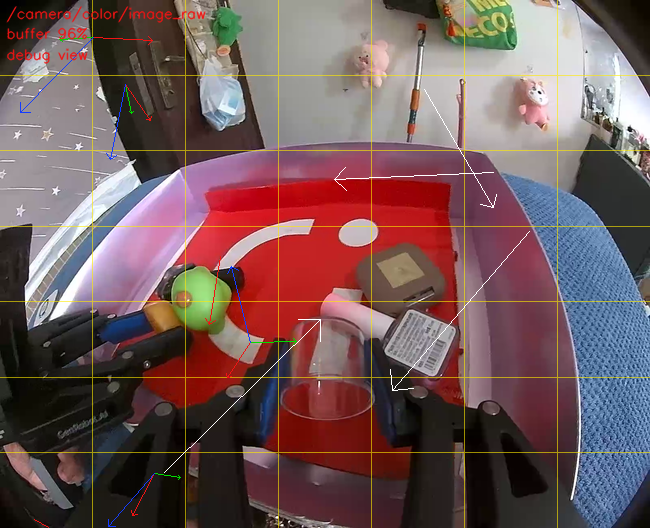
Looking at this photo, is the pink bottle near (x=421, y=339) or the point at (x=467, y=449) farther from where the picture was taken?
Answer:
pink bottle near (x=421, y=339)
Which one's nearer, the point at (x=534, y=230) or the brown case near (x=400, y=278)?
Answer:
point at (x=534, y=230)
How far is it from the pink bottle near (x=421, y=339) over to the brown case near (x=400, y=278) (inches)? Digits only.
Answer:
1.7
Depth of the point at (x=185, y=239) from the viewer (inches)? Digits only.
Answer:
9.9
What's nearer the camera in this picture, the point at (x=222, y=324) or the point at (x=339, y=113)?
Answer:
point at (x=222, y=324)
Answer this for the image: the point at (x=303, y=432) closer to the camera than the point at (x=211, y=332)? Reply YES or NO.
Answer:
YES
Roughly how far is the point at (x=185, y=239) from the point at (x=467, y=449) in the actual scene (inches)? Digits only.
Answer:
12.0
